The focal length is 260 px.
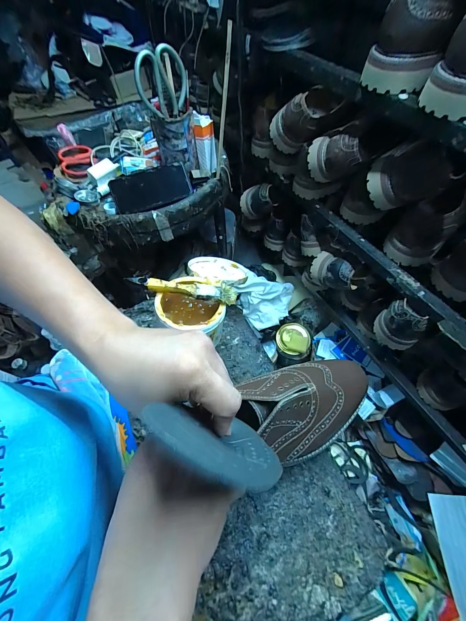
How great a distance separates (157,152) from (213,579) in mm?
776

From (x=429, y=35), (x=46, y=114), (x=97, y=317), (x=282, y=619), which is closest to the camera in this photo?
(x=97, y=317)

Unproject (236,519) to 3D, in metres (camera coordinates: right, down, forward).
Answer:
(0.004, 0.239, 0.302)

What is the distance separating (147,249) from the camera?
2.729 ft

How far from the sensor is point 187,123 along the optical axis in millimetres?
518

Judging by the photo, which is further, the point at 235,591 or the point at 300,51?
the point at 300,51

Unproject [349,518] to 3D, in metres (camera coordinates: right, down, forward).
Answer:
(0.139, 0.247, 0.314)

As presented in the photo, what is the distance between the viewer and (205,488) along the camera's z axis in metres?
0.198

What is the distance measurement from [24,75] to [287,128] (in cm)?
126.4

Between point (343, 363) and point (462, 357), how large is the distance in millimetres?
262

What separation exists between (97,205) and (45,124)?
0.728 meters

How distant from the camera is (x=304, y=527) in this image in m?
0.306

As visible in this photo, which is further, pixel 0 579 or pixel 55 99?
pixel 55 99

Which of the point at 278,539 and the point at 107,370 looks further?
the point at 278,539

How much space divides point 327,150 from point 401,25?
18.1cm

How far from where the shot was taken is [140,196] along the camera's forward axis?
55.1 centimetres

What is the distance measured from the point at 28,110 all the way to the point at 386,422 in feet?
5.350

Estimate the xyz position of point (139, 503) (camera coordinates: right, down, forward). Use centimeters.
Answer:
(-6.4, 13.2, 18.1)

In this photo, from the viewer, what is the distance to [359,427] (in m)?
0.738

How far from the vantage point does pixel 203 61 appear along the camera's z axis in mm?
766

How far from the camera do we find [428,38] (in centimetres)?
30.6

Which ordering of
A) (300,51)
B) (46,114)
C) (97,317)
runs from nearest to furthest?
(97,317)
(300,51)
(46,114)

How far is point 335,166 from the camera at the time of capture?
49.1 cm
